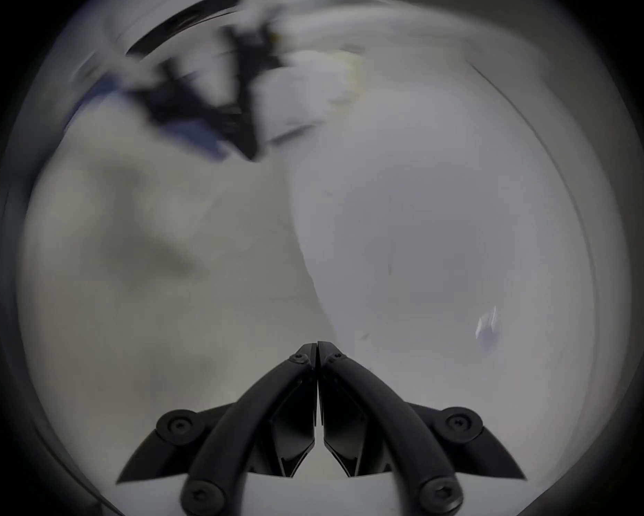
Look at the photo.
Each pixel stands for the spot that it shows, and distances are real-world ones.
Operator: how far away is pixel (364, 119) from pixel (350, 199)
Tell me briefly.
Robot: The distance is about 63.7 cm.
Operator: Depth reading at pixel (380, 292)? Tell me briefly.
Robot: About 105.0 cm.
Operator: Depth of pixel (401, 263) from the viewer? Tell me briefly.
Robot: Pixel (401, 263) sits about 103.1 cm away.
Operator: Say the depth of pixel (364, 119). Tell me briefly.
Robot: The depth is 114.5 cm.
